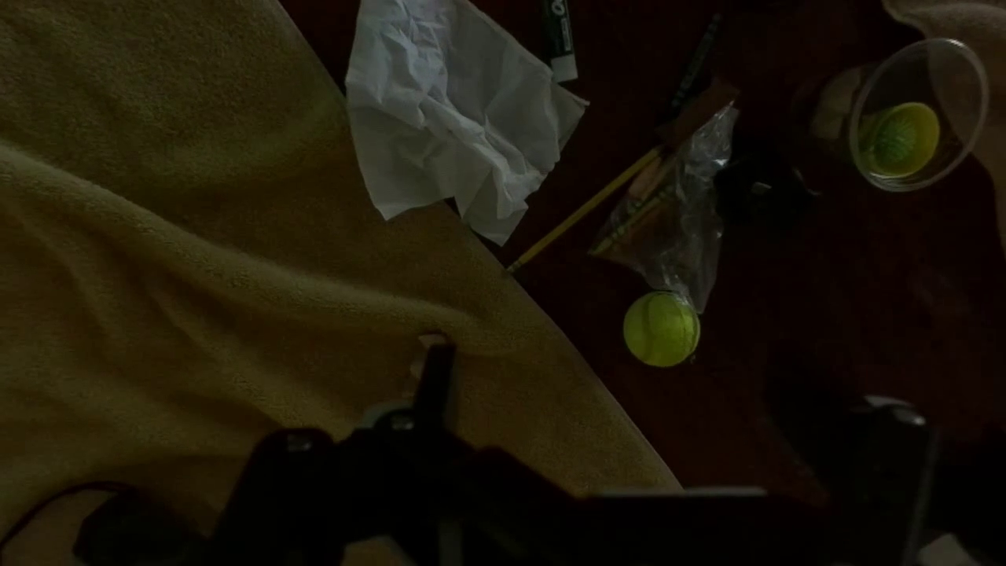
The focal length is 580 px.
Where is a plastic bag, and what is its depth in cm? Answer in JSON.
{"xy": [695, 213], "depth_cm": 43.1}
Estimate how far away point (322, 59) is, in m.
0.42
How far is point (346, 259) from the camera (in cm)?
46.2
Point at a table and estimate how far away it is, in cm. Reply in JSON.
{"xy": [834, 298], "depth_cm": 54.4}
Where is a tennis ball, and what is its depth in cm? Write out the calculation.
Position in the image: (662, 329)
Edges: (622, 329), (699, 329)
Size in the image = 699 - 622 = 77 px
Actual size ≈ 6.2 cm
Depth = focal length * actual size / size in the image = 580 * 6.2 / 77 = 46.7 cm
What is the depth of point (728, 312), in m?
0.54
